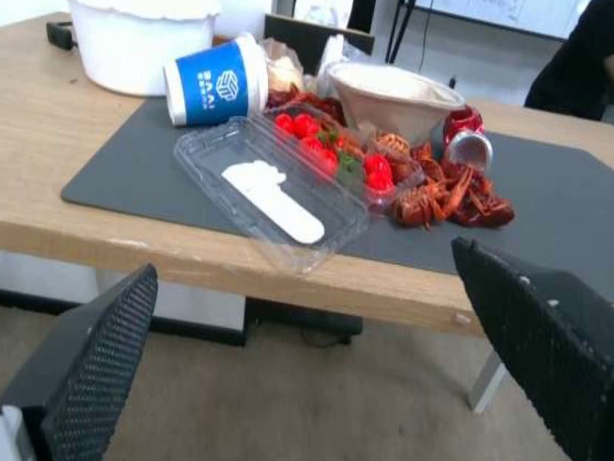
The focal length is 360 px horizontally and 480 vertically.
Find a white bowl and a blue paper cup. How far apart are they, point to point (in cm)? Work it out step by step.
White bowl: pixel (405, 104), depth ≈ 43.5 cm
Blue paper cup: pixel (214, 85), depth ≈ 42.0 cm
Gap in the image plane ≈ 23.2 cm
Depth gap = 43.5 - 42.0 = 1.5 cm
Straight-line distance = √(gap in the image plane² + depth gap²) = √(23.2² + 1.5²) = 23.2 cm
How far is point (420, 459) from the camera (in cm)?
101.4
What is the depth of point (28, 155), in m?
0.338
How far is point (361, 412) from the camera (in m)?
1.091
